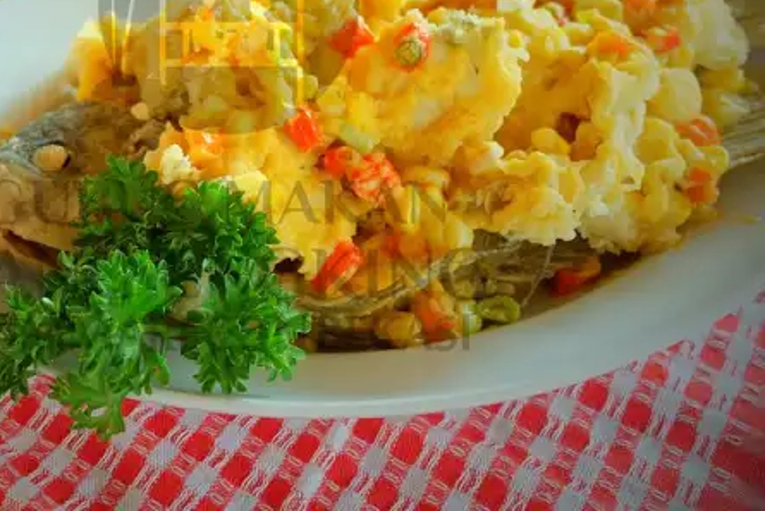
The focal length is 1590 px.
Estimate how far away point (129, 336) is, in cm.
42.9
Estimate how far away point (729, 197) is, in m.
0.507
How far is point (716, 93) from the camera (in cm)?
52.2
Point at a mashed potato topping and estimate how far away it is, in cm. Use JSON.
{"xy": [446, 98], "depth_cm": 47.5}
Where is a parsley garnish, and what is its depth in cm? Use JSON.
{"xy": [148, 300], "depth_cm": 43.3}
